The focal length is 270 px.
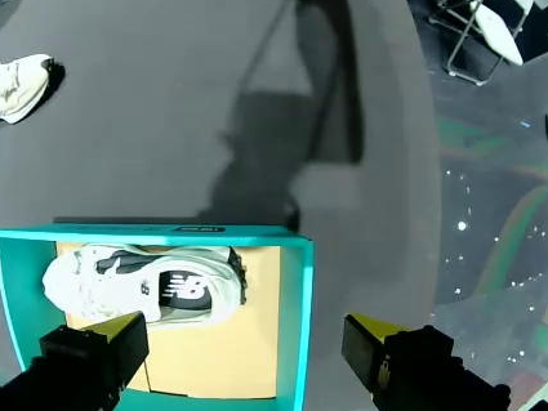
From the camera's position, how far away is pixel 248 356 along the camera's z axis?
365 millimetres

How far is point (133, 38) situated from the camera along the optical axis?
0.350 meters

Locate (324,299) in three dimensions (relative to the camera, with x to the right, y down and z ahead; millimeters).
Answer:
(76, 139, 386)

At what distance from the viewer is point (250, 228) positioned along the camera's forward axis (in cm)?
32.5

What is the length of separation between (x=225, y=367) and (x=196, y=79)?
438mm

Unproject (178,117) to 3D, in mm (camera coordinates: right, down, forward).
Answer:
(-135, -127, 361)

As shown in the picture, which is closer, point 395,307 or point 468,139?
point 395,307

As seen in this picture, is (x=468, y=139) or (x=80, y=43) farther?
(x=468, y=139)

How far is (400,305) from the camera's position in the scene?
405 mm

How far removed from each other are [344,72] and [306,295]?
13.56 inches

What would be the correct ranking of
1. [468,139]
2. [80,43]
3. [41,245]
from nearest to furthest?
[41,245] → [80,43] → [468,139]

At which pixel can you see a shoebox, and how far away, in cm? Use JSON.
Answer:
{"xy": [297, 335], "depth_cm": 25.9}

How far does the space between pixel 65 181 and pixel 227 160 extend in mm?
266

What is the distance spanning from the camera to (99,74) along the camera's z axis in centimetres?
34.3

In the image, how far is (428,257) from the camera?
0.413 metres

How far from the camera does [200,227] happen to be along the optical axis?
13.23 inches

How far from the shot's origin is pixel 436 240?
0.415 m

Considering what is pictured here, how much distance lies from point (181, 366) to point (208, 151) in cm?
32.8
